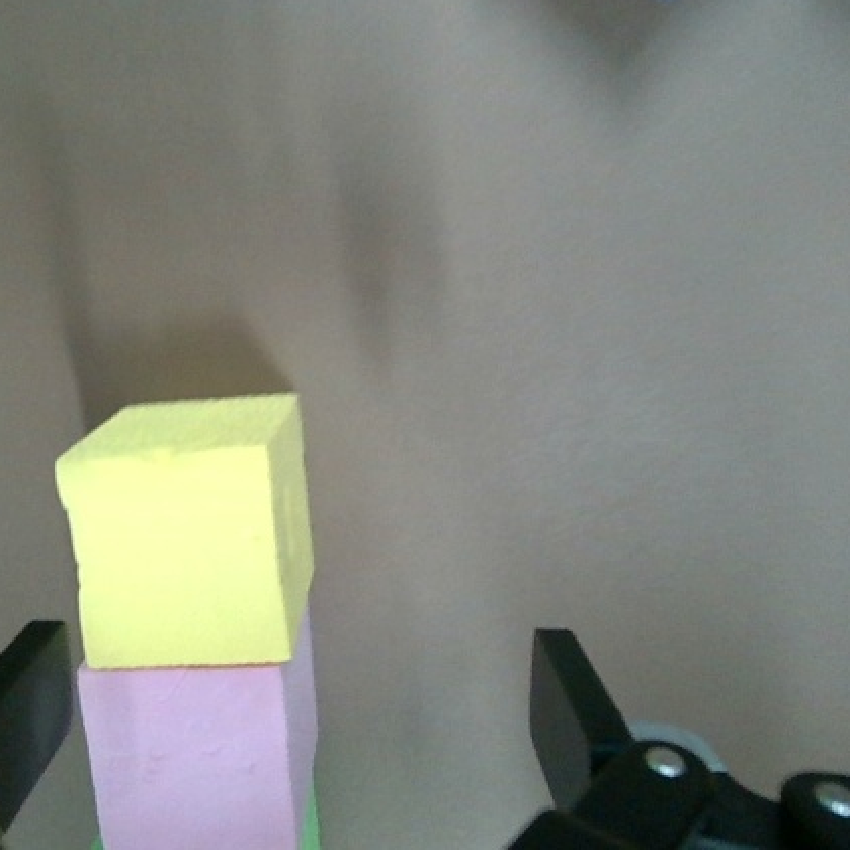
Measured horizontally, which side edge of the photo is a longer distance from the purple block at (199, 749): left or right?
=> right
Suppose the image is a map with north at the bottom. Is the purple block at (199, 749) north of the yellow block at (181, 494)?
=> yes
